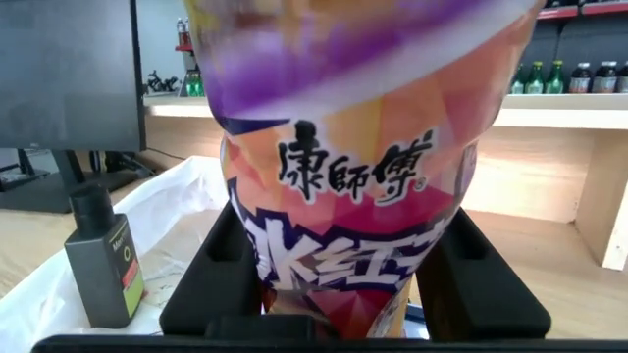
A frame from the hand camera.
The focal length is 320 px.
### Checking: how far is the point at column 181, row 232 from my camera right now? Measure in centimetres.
44.6

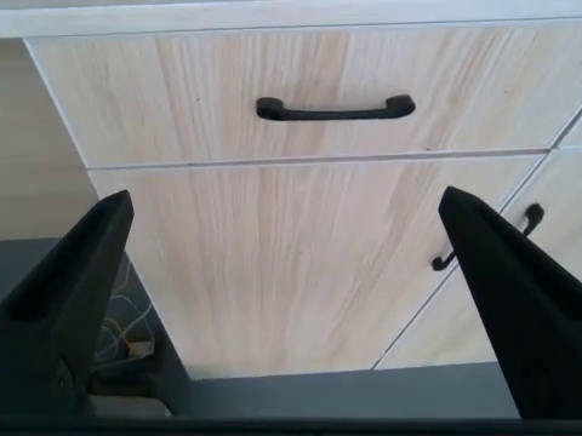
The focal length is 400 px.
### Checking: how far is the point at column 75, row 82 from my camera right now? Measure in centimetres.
29.1

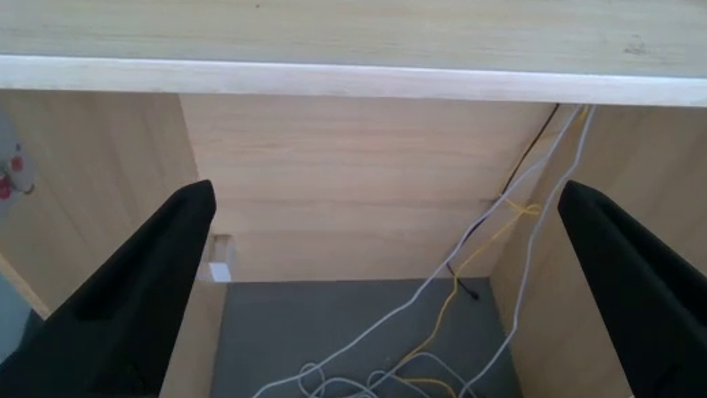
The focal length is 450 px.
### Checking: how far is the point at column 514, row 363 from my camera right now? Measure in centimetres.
109.0

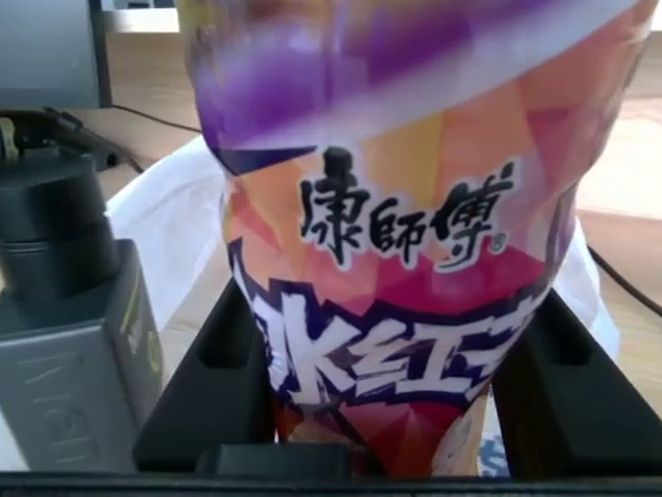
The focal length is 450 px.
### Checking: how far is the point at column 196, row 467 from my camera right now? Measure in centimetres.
6.5

